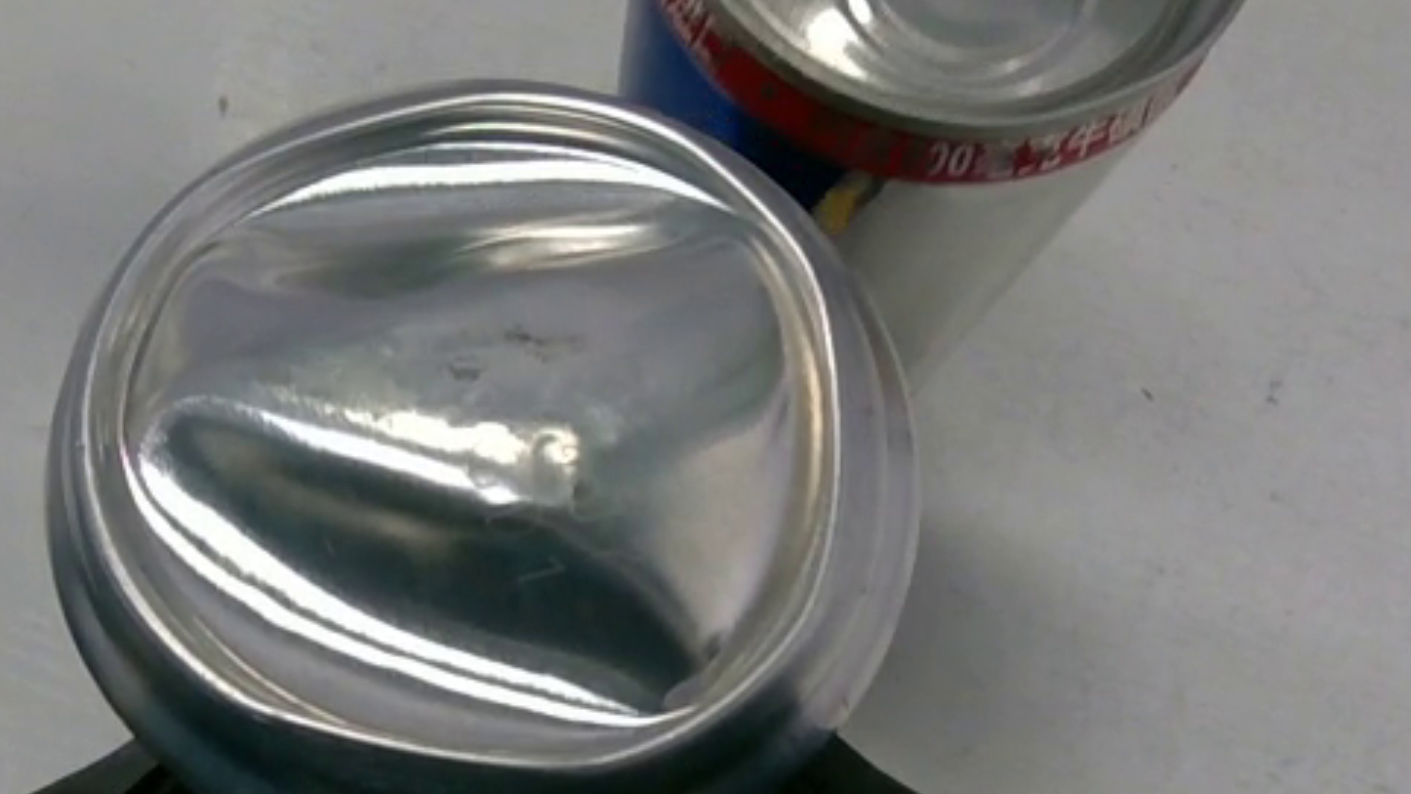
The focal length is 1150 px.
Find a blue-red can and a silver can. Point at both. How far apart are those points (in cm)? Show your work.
Blue-red can: at (947, 36), depth ≈ 9.4 cm
Silver can: at (478, 490), depth ≈ 8.1 cm
Difference across the image ≈ 5.3 cm
Depth difference = 9.4 − 8.1 = 1.3 cm
Distance = √(difference across the image² + depth difference²) = √(5.3² + 1.3²) = 5.5 cm
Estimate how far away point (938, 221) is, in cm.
10.3
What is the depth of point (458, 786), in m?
0.08
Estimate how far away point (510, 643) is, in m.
0.08
